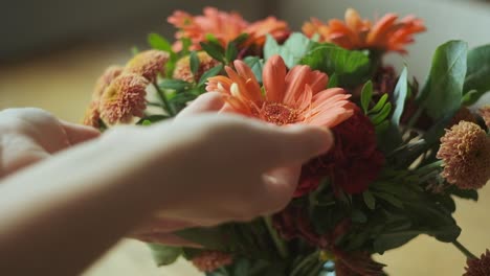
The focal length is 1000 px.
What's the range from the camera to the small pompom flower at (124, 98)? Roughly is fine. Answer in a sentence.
The camera sees the small pompom flower at (124, 98) at a depth of 66 centimeters.

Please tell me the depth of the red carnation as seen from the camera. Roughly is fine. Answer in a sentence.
From where the picture was taken, the red carnation is about 62 centimeters away.

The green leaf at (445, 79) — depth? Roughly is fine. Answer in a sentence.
Measured from the camera, the green leaf at (445, 79) is 68 centimeters away.

